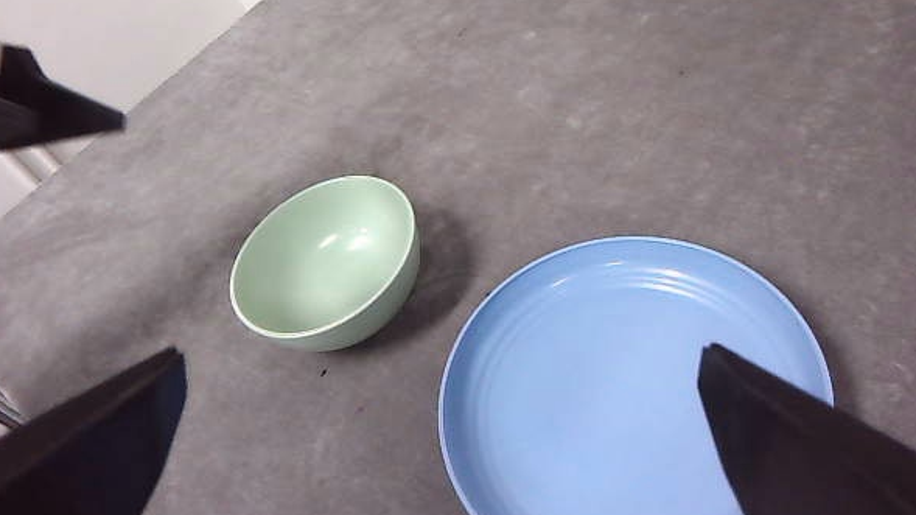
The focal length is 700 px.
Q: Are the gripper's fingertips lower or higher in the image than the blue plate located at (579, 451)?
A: higher
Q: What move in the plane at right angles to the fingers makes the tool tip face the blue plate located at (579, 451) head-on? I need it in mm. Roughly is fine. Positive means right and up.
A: (72, -187)
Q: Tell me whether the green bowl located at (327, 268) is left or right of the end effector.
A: left
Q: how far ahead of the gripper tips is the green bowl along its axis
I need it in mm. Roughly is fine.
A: 368
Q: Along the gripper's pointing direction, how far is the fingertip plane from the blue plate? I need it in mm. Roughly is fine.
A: 195
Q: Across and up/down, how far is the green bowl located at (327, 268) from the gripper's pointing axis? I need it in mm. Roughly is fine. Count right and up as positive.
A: (-86, -166)
